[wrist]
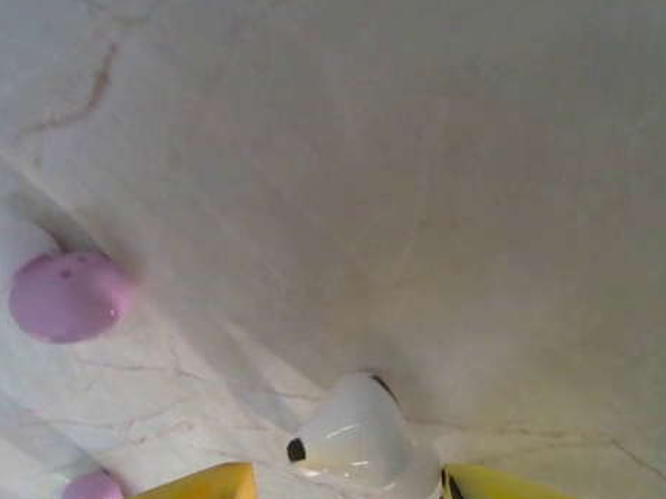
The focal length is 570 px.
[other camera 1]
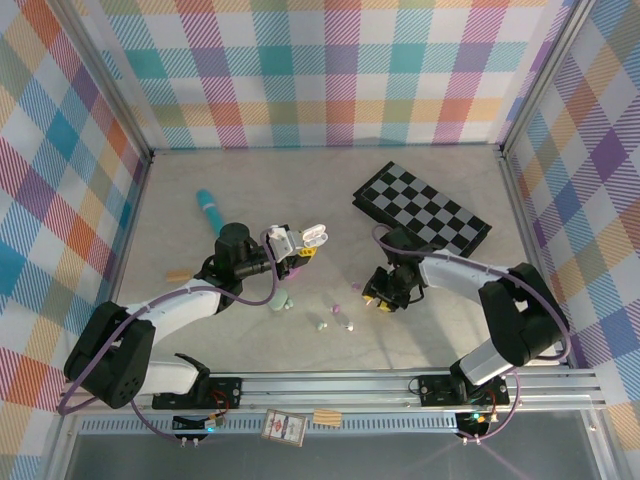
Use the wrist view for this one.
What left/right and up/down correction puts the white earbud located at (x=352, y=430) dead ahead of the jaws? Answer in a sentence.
Shift it 0.0 in right and 0.4 in up.
